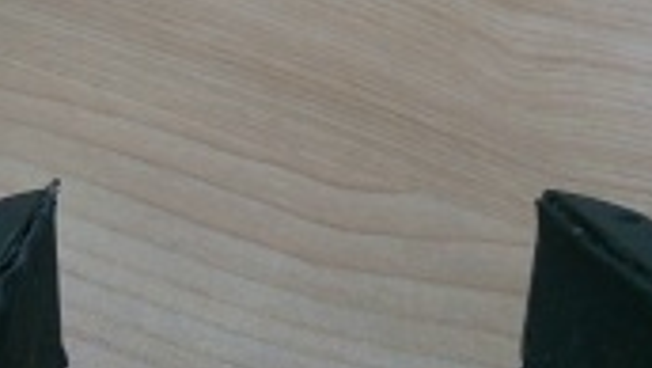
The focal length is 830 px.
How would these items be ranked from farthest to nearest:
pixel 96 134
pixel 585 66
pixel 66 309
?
1. pixel 585 66
2. pixel 96 134
3. pixel 66 309

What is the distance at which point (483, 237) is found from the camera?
16.4 centimetres

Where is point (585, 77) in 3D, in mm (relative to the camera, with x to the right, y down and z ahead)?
(57, -24, 193)

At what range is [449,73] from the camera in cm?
18.9

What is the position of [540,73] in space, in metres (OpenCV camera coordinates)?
(0.047, -0.025, 0.192)

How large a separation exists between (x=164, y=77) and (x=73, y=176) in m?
0.032

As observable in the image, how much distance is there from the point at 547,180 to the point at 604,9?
5.7cm

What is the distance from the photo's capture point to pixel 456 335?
0.151m

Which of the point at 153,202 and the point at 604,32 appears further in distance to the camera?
the point at 604,32

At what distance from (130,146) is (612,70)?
0.109 meters

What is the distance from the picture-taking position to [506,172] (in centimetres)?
17.4

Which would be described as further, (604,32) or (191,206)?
(604,32)

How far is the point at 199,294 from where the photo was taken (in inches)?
5.88

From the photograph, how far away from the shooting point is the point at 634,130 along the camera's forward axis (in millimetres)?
185

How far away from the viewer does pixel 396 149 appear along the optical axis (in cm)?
17.4

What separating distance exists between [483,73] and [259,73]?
0.050m

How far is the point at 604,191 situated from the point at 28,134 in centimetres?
11.9

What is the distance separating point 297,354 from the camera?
14.5 centimetres

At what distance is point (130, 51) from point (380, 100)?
5.7 cm

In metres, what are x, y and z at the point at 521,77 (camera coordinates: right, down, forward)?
(0.043, -0.024, 0.191)

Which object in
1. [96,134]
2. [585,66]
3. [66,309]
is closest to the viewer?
[66,309]

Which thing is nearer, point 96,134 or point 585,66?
point 96,134

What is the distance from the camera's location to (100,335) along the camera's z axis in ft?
0.466
